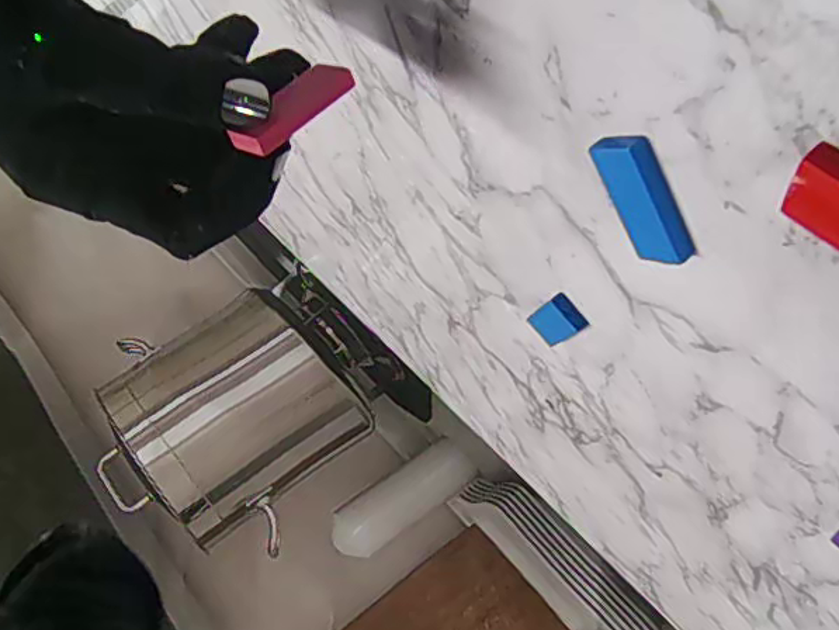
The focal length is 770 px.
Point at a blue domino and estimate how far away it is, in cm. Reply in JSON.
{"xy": [623, 156], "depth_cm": 23.0}
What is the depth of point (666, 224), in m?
0.24
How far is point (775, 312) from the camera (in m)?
0.23
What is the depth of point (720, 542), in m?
0.42
